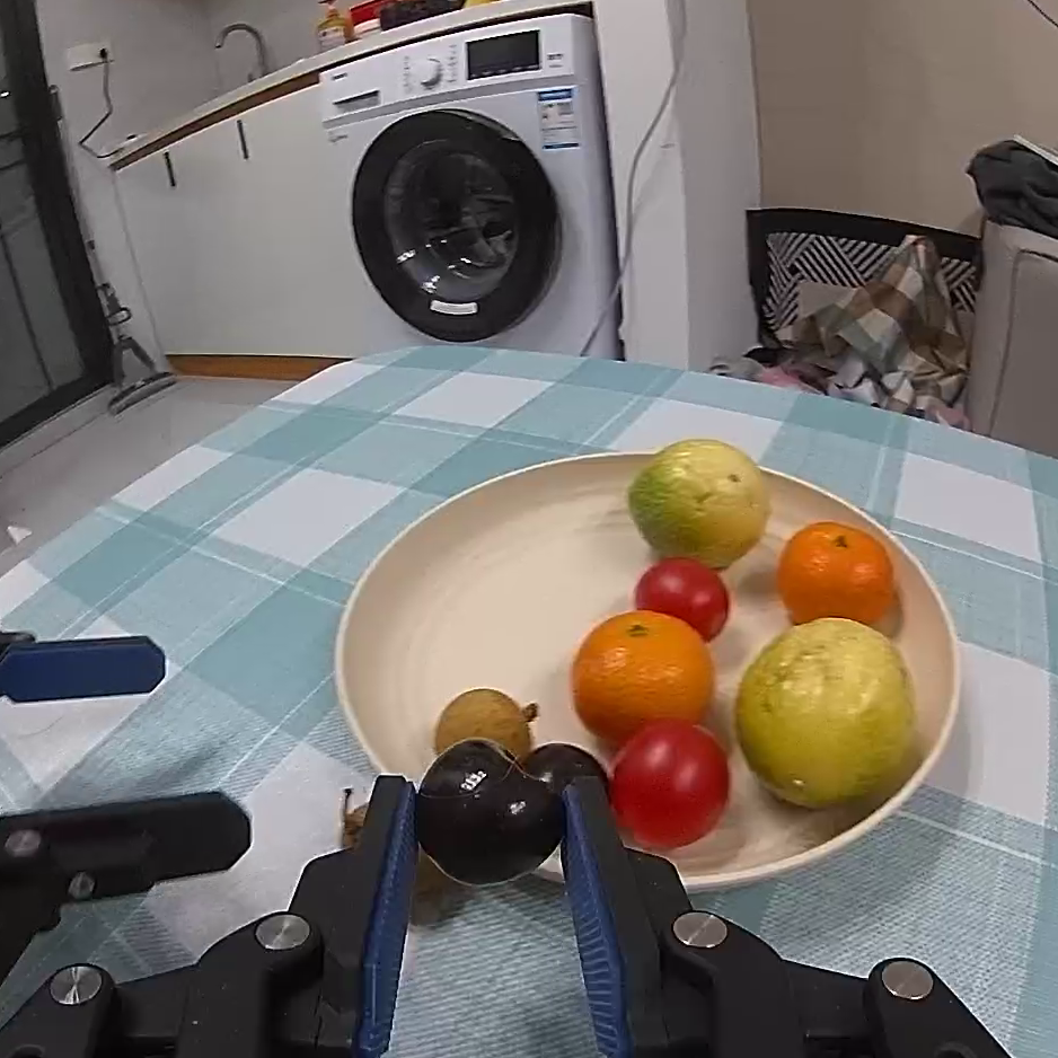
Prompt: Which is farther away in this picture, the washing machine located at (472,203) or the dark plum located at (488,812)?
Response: The washing machine.

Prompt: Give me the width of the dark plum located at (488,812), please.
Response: 2.6 cm.

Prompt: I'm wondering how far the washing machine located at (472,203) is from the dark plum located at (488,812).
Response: 157.5 cm.

